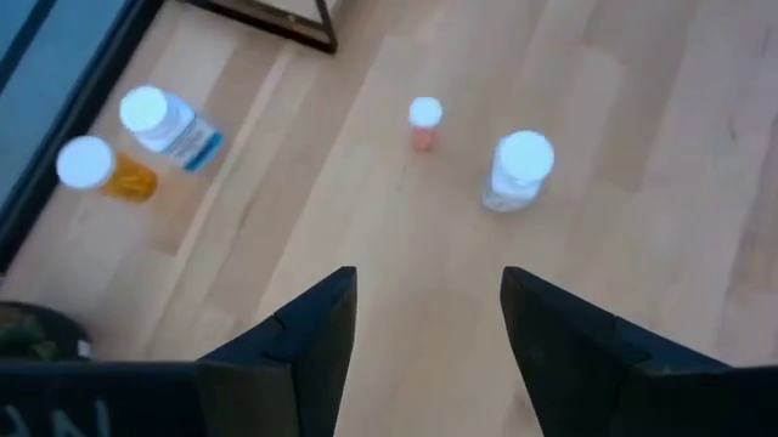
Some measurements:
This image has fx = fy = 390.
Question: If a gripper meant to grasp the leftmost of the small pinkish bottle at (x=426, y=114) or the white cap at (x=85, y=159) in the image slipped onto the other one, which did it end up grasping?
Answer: The small pinkish bottle

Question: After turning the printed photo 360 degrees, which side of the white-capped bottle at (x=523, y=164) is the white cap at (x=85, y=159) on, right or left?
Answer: Left

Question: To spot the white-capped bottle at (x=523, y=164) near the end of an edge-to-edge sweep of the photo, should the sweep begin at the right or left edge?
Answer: Left

